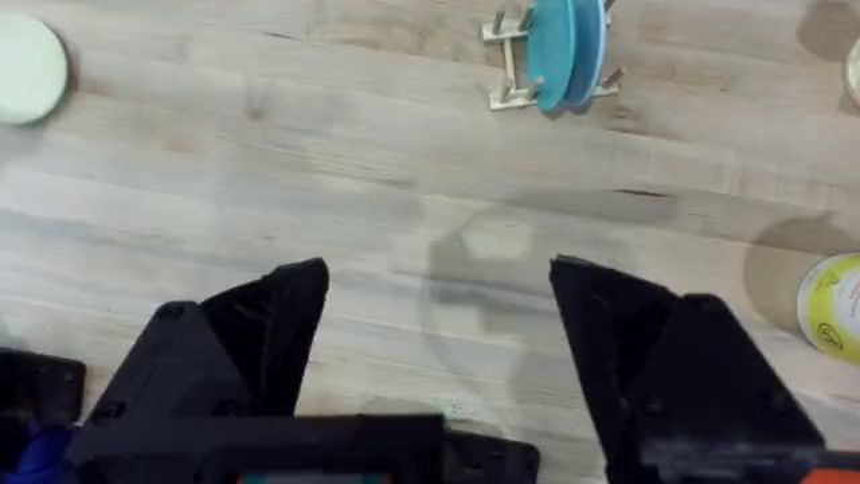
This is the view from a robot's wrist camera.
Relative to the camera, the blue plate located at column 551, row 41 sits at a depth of 43 cm.
